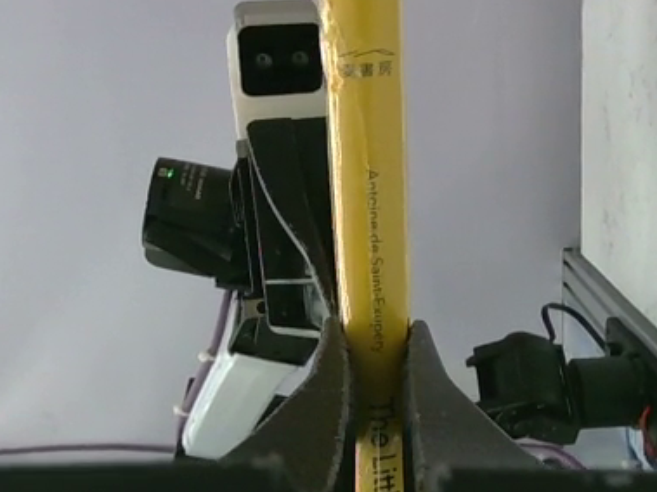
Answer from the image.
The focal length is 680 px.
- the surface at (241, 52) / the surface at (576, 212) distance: 64.4 centimetres
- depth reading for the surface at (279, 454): 8.0 centimetres
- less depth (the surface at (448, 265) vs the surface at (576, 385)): the surface at (576, 385)
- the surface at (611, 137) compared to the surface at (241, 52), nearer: the surface at (241, 52)
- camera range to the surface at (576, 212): 85.5 centimetres
